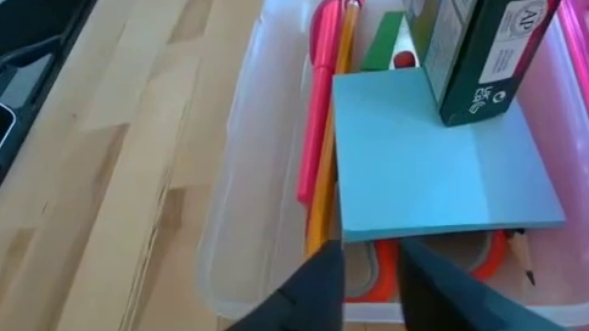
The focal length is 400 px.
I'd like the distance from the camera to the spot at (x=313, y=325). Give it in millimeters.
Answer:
60 mm
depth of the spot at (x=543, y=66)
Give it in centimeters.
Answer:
14.3 cm
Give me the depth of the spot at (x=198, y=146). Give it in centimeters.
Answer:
22.8 cm
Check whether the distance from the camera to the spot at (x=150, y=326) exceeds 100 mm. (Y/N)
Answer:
Y
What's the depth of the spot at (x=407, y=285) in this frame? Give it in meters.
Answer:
0.091 m
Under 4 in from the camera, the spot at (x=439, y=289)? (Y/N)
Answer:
Y
